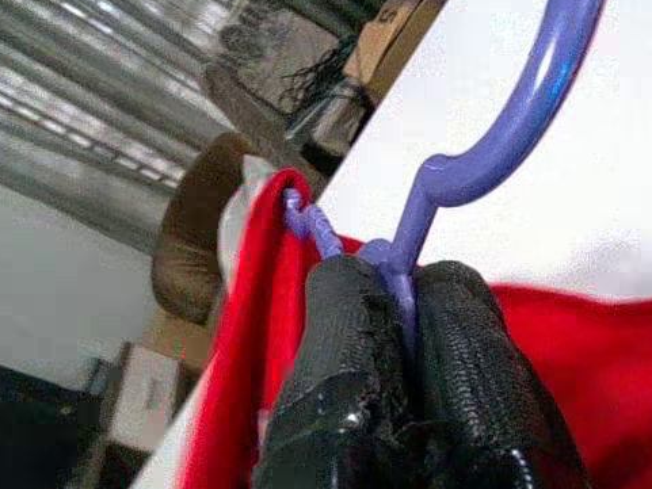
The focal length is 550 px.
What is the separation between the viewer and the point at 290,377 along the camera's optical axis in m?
0.067

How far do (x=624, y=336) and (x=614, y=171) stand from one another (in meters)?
0.086

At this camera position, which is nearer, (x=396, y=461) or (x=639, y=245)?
(x=396, y=461)

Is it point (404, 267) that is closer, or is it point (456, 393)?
point (456, 393)

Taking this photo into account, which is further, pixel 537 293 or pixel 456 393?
pixel 537 293

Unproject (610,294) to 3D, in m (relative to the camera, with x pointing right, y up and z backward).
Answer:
(0.116, -0.021, -0.216)

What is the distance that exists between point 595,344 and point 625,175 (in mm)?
83

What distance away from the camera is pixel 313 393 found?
6.2 cm

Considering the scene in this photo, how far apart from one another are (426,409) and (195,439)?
0.094 m

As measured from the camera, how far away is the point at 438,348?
0.229 ft

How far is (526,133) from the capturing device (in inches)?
2.55

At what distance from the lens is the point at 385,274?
91mm

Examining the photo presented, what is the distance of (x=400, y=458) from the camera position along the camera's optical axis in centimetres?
5.9

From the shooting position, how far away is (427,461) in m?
0.061

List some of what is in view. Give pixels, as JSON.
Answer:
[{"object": "purple plastic hanger", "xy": [522, 87]}]

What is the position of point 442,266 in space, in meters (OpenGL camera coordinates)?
(0.019, -0.004, -0.089)

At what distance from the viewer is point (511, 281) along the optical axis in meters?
0.273
